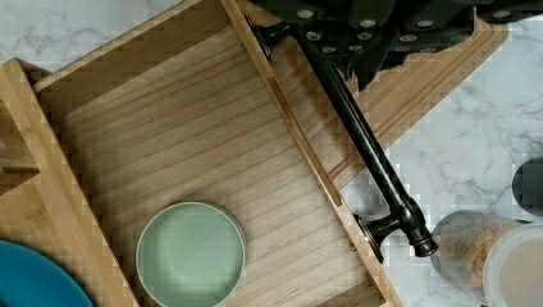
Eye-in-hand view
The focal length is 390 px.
### The point at (251,209) and the point at (16,239): which of them is farther from the lens?
I think the point at (251,209).

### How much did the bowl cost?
The photo can't tell me that.

### Distance of the black bar handle located at (365,140) from the lens?
I'd estimate 39.7 cm.

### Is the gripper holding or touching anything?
Can't tell for sure; a black handle is right beside it.

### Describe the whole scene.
The camera looks down on an open wooden drawer with a pale green bowl inside and a black bar handle on its front. A black gripper reaches in from the top, and part of something round and blue shows at the lower left. Around the drawer there is a marble-patterned surface, with a wooden board at the upper right and a clear container of something tan at the lower right.

